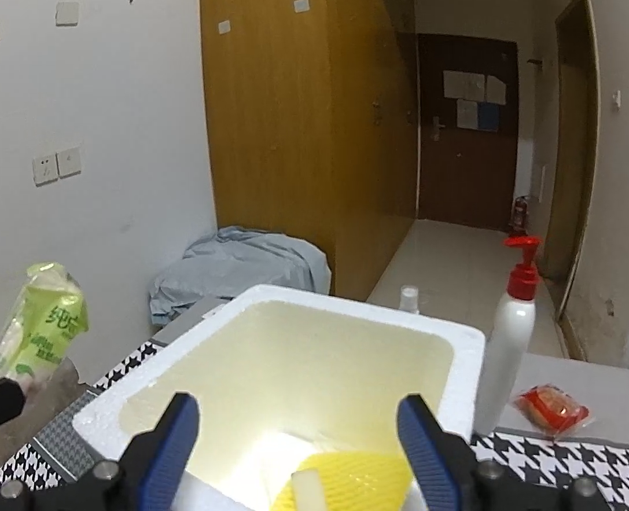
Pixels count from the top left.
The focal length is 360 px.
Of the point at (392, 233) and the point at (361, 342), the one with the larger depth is the point at (392, 233).
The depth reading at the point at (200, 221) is 1.56 metres.
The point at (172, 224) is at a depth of 1.40 metres.
